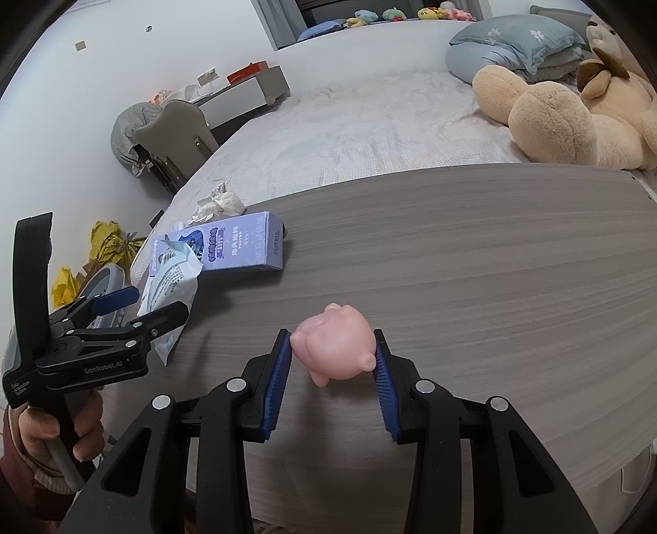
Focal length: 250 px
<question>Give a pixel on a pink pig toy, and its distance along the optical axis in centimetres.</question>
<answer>column 335, row 345, 10.0 cm</answer>
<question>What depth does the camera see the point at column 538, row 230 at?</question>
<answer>15.4 cm.</answer>
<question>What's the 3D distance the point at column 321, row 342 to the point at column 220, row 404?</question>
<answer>4.8 cm.</answer>
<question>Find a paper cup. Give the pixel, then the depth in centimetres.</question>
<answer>I'd need a view that shows the paper cup, and this one doesn't.</answer>
